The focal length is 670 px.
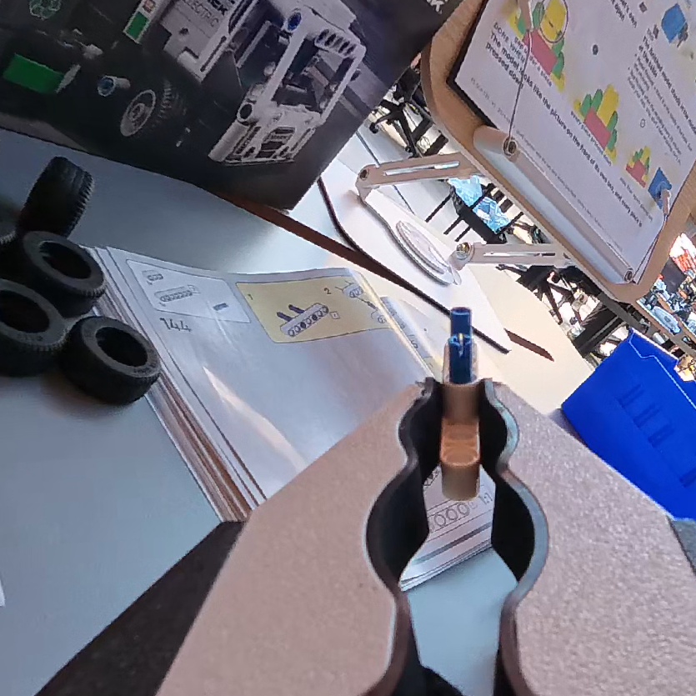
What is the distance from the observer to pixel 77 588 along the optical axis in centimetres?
18.4

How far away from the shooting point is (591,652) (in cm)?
6.8

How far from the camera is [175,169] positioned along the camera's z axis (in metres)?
0.404

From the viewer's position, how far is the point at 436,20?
433 mm

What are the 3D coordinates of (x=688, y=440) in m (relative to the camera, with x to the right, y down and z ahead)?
(0.305, 0.083, 0.551)

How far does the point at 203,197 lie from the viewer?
415 mm

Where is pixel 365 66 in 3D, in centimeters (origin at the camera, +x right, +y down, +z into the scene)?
(1.7, -15.8, 42.7)

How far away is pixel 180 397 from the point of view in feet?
0.869

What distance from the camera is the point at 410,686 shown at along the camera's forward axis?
7.3 cm

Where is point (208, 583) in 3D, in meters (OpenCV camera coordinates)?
(-0.017, 0.031, 0.086)

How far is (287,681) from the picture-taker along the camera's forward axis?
0.070 metres

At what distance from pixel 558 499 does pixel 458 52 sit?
0.418 metres

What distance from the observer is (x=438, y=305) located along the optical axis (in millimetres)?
591
